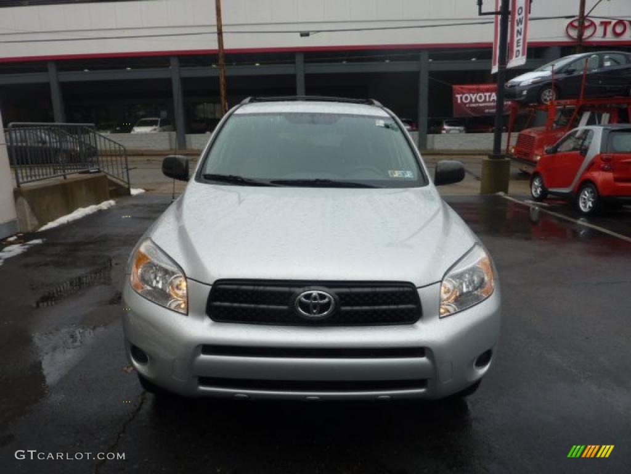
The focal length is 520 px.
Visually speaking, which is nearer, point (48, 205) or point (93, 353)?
point (93, 353)

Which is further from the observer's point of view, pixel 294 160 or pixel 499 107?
pixel 499 107

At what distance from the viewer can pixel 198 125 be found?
36906 mm

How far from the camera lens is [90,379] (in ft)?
10.9

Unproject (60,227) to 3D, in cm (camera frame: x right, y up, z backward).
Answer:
(-398, 15, -805)

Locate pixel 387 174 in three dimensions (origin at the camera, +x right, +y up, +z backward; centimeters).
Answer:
(53, 46, -379)

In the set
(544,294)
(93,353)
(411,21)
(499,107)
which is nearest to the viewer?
(93,353)

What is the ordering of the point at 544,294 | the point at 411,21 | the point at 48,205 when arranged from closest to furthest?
1. the point at 544,294
2. the point at 48,205
3. the point at 411,21

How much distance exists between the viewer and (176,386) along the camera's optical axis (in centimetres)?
243

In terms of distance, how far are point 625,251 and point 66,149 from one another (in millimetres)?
9100

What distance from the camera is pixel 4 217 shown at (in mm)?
7184

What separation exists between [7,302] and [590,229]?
7.86 m

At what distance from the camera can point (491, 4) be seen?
27.6 meters

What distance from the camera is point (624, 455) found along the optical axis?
102 inches

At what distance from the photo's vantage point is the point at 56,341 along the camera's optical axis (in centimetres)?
395

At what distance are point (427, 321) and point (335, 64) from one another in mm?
28393

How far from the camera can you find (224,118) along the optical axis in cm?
436

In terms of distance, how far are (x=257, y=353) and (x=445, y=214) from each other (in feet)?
5.10

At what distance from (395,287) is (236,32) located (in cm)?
2908

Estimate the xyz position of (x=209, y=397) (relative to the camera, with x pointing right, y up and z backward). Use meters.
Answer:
(-0.50, -0.75, -2.43)

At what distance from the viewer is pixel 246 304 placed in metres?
2.42

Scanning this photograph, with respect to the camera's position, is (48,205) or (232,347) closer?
(232,347)

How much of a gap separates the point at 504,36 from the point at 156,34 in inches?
915
